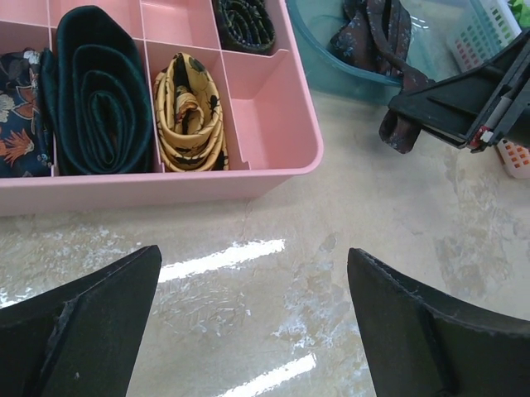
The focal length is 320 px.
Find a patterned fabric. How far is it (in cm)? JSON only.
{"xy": [188, 111], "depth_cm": 24.9}
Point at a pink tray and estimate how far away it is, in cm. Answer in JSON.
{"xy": [271, 126], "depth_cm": 31.4}
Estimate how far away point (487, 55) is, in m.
0.486
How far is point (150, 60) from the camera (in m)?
0.243
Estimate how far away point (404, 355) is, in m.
0.088
